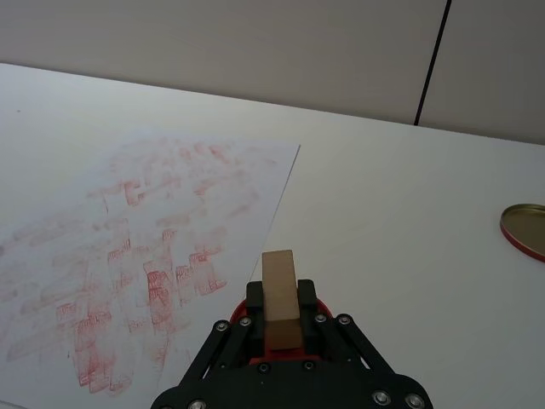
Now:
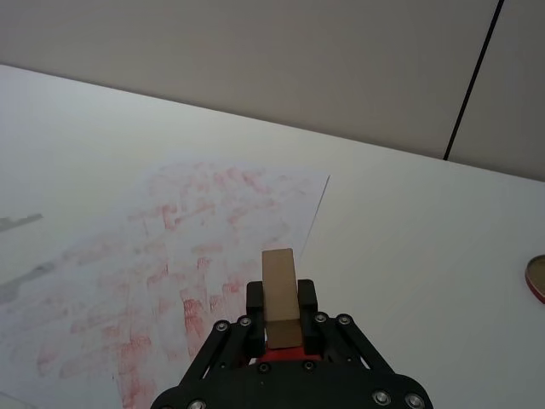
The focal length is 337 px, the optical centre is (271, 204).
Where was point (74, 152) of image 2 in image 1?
[27, 135]
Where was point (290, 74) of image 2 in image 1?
[255, 45]
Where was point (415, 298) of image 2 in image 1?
[390, 255]
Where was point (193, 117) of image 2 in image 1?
[157, 96]
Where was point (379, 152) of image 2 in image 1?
[349, 122]
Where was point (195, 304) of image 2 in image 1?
[160, 276]
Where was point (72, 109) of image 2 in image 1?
[26, 94]
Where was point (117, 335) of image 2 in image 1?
[74, 312]
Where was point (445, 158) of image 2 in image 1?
[416, 123]
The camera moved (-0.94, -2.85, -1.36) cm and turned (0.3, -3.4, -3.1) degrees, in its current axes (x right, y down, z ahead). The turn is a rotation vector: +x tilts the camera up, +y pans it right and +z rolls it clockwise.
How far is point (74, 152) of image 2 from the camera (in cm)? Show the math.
Same point in image 1: (27, 135)
Lens distortion: small
Without the rotation = (27, 135) rotated by (-0.3, 3.4, 3.1) degrees = (60, 127)
Parallax in y = 127 - 152 = -25 px
Pixels from centre = 127 - 204 = -77 px
Depth = (focal length * move down - pixels from centre * move ahead) / parallax = (337 * (-2.85) - (-77) * (-1.36)) / (-25) = (-960.45 - 104.72) / (-25) = -1065.17 / (-25) = 42.6 cm
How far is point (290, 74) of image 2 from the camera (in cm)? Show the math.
Same point in image 1: (255, 45)
Lens distortion: small
Without the rotation = (255, 45) rotated by (-0.3, 3.4, 3.1) degrees = (284, 47)
Parallax in y = 47 - 74 = -27 px
Pixels from centre = 47 - 204 = -157 px
Depth = (focal length * move down - pixels from centre * move ahead) / parallax = (337 * (-2.85) - (-157) * (-1.36)) / (-27) = (-960.45 - 213.52) / (-27) = -1173.97 / (-27) = 43.5 cm
